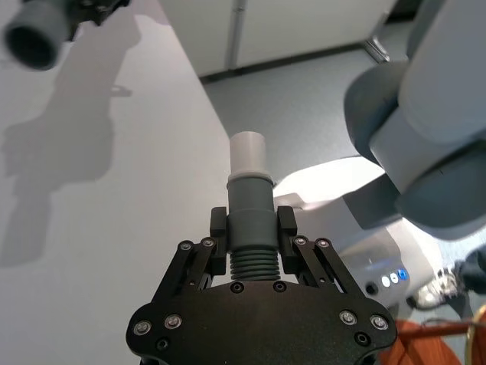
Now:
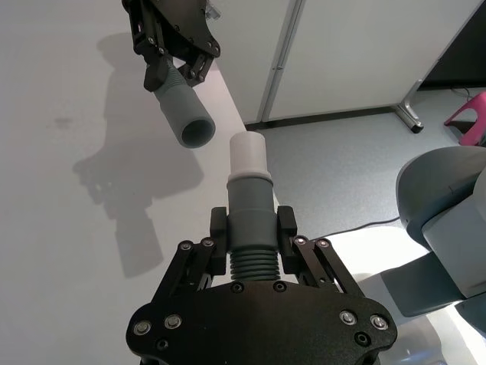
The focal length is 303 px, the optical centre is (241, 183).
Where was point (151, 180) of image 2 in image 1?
[101, 108]
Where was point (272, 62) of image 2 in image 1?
[233, 3]
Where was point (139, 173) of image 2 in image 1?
[89, 103]
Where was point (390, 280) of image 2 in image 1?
[352, 201]
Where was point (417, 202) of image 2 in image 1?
[360, 118]
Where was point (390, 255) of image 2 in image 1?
[356, 183]
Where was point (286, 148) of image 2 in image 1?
[257, 94]
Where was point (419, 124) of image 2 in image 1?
[387, 59]
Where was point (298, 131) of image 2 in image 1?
[267, 76]
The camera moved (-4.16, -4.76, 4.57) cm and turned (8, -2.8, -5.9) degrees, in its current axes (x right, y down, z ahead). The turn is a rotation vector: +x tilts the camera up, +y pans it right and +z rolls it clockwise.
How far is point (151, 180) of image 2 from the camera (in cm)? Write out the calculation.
Match in image 1: (101, 108)
Lens distortion: small
Corrected for the turn = (101, 108) rotated by (-8, 2.8, 5.9) degrees = (128, 140)
Disparity in y = 140 - 180 = -40 px
Pixels from centre = 140 - 183 = -43 px
Depth = (focal length * move down - pixels from centre * move ahead) / disparity = (303 * (-4.76) - (-43) * 4.57) / (-40) = (-1442.28 - (-196.51)) / (-40) = -1245.77 / (-40) = 31.1 cm
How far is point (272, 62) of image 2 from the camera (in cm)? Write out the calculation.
Match in image 1: (233, 3)
Lens distortion: small
Corrected for the turn = (233, 3) rotated by (-8, 2.8, 5.9) degrees = (263, 57)
Disparity in x = 263 - 272 = -9 px, too small to triangulate
Estimated depth ≈ 139.1 cm
